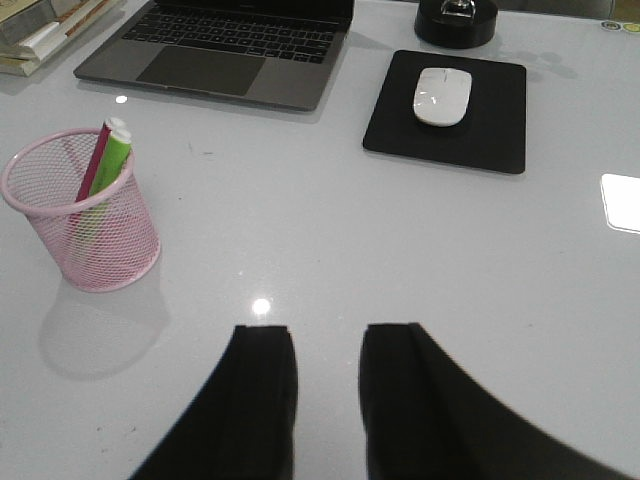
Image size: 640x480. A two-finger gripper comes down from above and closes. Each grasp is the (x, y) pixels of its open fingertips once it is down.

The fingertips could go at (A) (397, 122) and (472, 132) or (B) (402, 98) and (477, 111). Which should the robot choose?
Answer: B

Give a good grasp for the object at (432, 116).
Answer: [[405, 98], [476, 108]]

